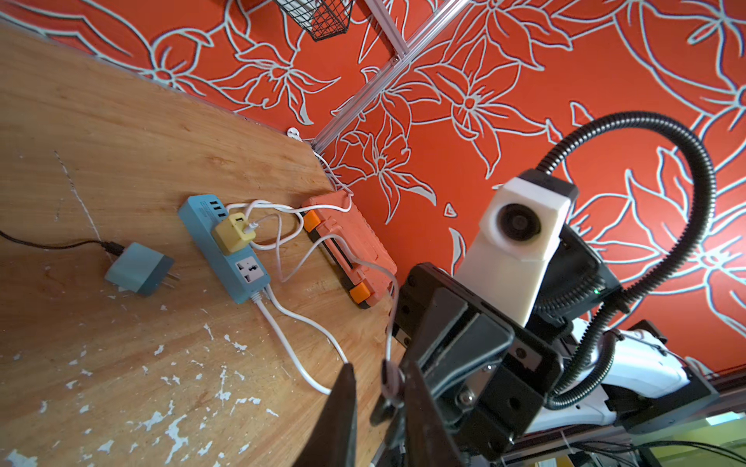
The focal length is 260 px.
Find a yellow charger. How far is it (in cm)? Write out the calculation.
Location: (232, 234)
Edge pixels: (217, 243), (249, 223)
Span in the image = √((249 - 217)² + (243 - 223)²) = 38 px
Actual span ≈ 5.1 cm
Distance from the camera = focal length · actual span / span in the image = 260 · 5.1 / 38 = 34.9 cm
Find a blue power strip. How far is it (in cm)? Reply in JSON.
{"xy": [226, 258], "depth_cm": 36.9}
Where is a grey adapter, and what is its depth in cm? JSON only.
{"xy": [139, 269], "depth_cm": 28.3}
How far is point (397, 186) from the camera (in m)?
0.831
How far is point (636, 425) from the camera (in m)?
0.290
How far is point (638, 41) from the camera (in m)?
0.578
